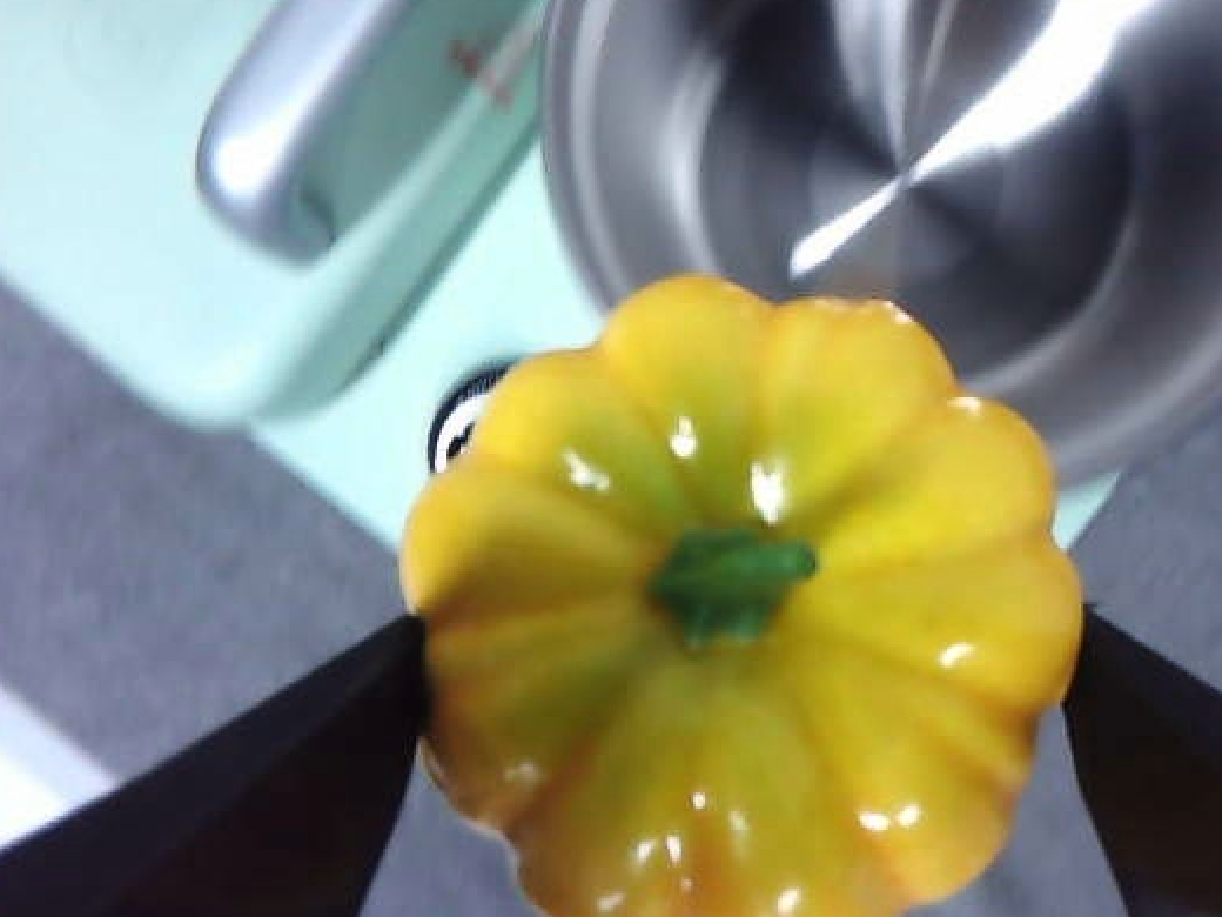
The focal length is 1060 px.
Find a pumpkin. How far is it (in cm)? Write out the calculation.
Pixel: (739, 600)
Edge pixels: (424, 618), (1079, 618)
Size in pixels = 1079 − 424 = 655 px
True size ≈ 6.6 cm
Depth = focal length × true size ÷ size in pixels = 1060 × 6.6 ÷ 655 = 10.7 cm
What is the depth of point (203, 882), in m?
0.080
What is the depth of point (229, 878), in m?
0.083
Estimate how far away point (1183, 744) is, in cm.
9.1
